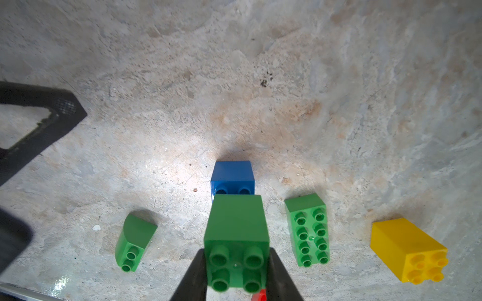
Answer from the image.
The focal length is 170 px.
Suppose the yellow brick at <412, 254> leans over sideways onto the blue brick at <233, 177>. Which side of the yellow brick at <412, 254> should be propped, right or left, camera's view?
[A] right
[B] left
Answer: B
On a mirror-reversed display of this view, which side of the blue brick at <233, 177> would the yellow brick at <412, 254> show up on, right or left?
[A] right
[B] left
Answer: B
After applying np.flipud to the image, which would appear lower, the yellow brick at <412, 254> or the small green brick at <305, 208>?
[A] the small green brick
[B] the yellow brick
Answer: A
